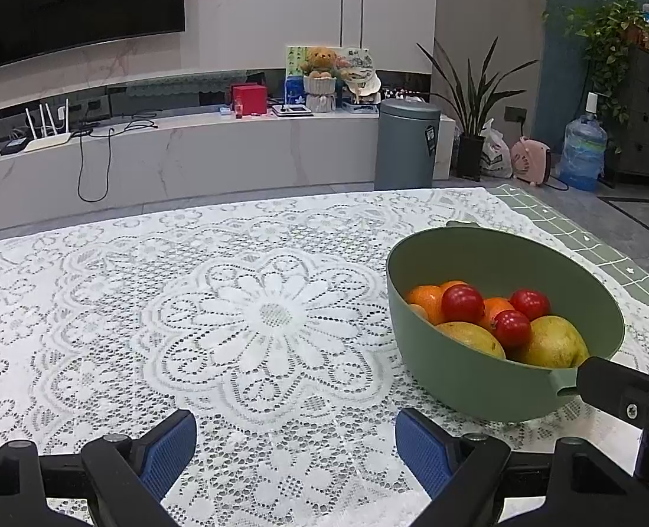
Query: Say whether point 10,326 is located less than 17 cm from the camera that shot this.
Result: Nope.
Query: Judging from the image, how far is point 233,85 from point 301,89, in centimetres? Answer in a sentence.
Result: In the real scene, point 233,85 and point 301,89 are separated by 30.5 cm, point to point.
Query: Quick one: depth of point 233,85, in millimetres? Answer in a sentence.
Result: Seen from the camera, point 233,85 lies at a depth of 1858 mm.
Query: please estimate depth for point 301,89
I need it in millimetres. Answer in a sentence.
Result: From the viewpoint of this photo, point 301,89 is 1889 mm away.
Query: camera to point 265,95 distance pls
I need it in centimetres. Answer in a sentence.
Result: Measured from the camera, point 265,95 is 178.9 cm away.
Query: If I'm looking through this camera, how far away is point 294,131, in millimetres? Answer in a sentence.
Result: From where the picture was taken, point 294,131 is about 1765 mm away.
